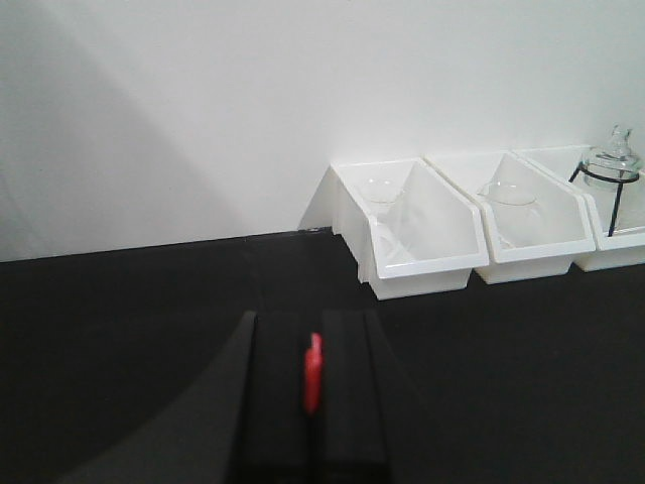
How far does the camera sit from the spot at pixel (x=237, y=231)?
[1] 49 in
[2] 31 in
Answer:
2
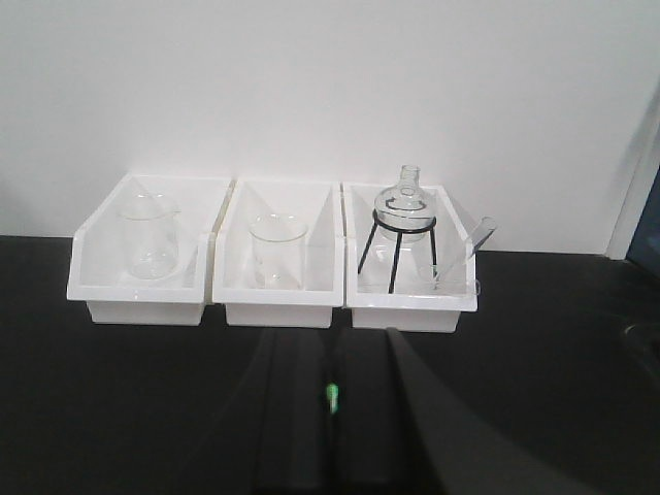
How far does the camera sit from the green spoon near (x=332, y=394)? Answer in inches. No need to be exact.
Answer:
4 in
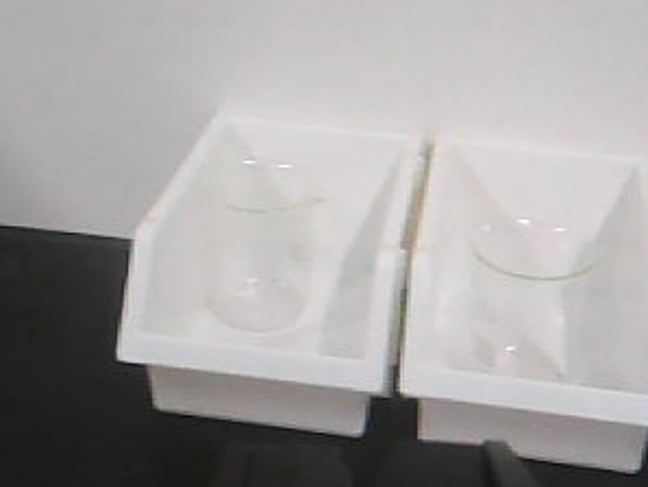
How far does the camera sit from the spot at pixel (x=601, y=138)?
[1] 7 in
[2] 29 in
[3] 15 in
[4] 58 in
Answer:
2
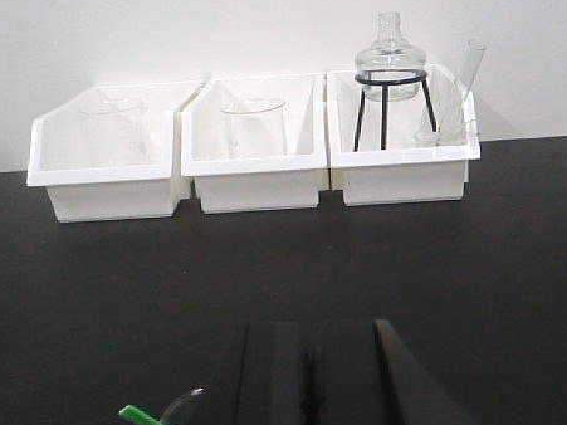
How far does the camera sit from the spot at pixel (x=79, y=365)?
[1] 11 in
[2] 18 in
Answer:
2
